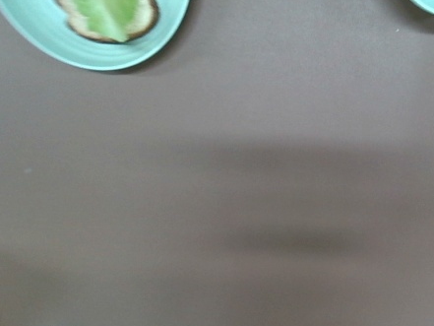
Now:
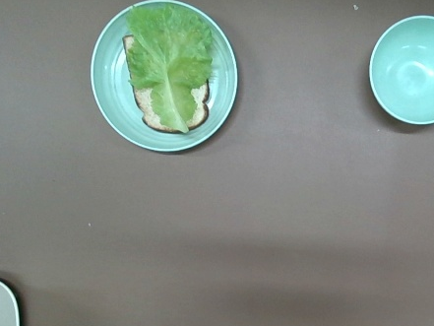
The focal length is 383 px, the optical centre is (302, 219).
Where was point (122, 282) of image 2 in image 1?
[80, 239]
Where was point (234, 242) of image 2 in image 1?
[211, 188]
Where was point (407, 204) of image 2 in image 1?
out of view
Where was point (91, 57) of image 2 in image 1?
out of view
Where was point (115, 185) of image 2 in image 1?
[50, 119]
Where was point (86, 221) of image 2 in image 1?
[22, 166]
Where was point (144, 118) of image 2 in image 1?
[69, 22]
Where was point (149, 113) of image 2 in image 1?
[74, 14]
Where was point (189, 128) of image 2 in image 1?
[130, 36]
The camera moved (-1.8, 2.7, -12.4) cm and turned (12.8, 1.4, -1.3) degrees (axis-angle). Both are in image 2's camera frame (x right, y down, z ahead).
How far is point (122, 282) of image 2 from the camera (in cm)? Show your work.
In image 1: (80, 239)
Lens distortion: small
With the camera's turn undone = (80, 239) rotated by (-12.8, -1.4, 1.3) degrees = (57, 323)
Shift in x = 57 - 122 = -65 px
Pixels from centre = 57 - 302 = -245 px
Depth = (focal length · move right - pixels from centre · move ahead) / shift = (383 · (-1.8) - (-245) · (-12.4)) / (-65) = (-689.4 - 3038) / (-65) = -3727.4 / (-65) = 57.3 cm
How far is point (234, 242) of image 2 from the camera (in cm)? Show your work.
In image 1: (211, 188)
Lens distortion: small
With the camera's turn undone = (211, 188) rotated by (-12.8, -1.4, 1.3) degrees = (200, 272)
Shift in x = 200 - 234 = -34 px
Pixels from centre = 200 - 302 = -102 px
Depth = (focal length · move right - pixels from centre · move ahead) / shift = (383 · (-1.8) - (-102) · (-12.4)) / (-34) = (-689.4 - 1264.8) / (-34) = -1954.2 / (-34) = 57.5 cm
